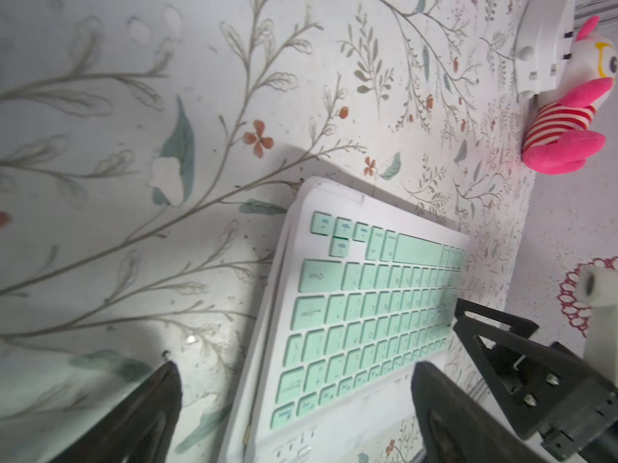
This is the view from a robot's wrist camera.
So how far away from us is the surface at <459, 327> in this picture?
Answer: 9.3 in
please estimate depth for the surface at <261, 217>
Answer: 4.4 in
What's the 3D distance the surface at <152, 63> to the surface at <26, 387>?
Answer: 3.8 in
How far away from the viewer does the surface at <146, 214> sit?
Answer: 3.3 in
